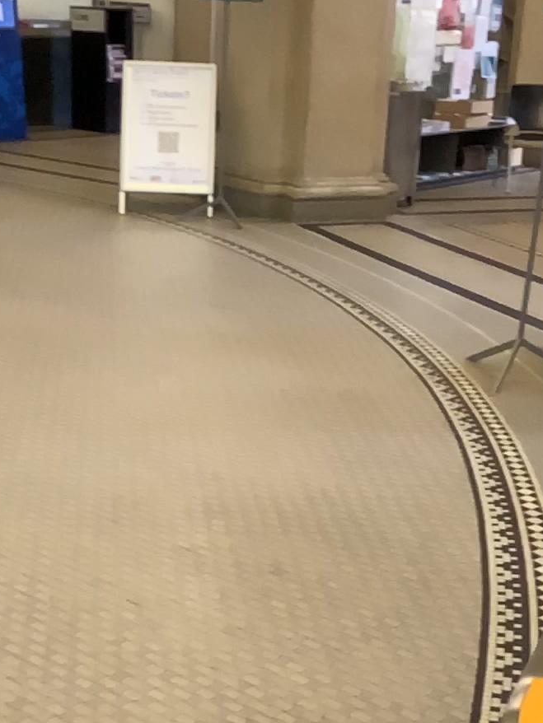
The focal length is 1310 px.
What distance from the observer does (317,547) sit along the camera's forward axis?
370cm

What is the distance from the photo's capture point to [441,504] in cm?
405

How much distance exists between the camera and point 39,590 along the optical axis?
335cm

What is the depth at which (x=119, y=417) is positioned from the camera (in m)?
4.72

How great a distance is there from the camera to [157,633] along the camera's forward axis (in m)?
3.15

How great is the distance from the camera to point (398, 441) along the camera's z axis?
4571 millimetres
